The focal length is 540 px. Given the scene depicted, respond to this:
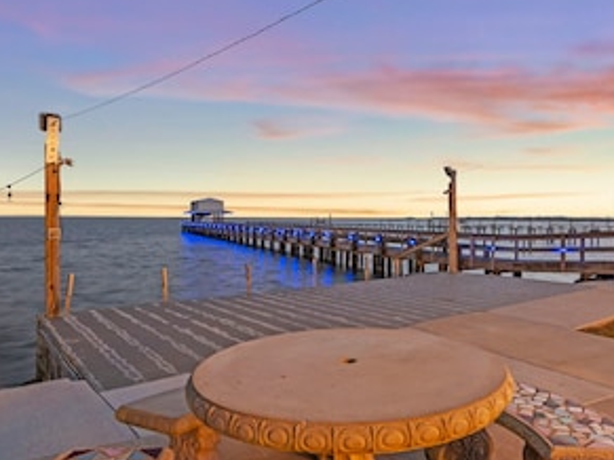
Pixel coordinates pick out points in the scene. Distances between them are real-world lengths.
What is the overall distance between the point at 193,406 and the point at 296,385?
17.4 inches

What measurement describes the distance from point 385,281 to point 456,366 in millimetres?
9169

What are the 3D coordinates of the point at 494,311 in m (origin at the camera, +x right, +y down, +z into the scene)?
(2.84, 1.21, 7.86)

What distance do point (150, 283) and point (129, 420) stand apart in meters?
28.2

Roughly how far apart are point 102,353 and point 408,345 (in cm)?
500

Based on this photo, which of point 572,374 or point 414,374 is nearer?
point 414,374

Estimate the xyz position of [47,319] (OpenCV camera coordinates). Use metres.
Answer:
(-4.14, 1.44, 9.10)

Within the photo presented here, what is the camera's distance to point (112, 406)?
4.83 m

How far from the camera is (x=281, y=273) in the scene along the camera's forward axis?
3208 cm

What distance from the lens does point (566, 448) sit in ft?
7.80

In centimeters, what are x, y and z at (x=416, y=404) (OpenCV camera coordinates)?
(44, 69, 211)

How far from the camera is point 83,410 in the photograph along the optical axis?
468 cm

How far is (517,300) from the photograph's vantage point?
8.71 m

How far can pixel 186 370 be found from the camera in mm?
5938

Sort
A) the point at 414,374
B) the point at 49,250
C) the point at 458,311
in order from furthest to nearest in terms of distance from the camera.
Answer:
the point at 49,250 > the point at 458,311 > the point at 414,374

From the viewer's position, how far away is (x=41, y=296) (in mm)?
25626

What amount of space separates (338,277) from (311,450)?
91.1 feet

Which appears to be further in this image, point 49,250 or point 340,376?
point 49,250

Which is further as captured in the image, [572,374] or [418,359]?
[572,374]

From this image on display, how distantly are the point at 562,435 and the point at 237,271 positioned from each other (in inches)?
1276

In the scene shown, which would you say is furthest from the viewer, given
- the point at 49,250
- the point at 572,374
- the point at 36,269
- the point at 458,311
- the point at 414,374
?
the point at 36,269

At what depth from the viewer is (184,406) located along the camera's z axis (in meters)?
3.18

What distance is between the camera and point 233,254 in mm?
50034
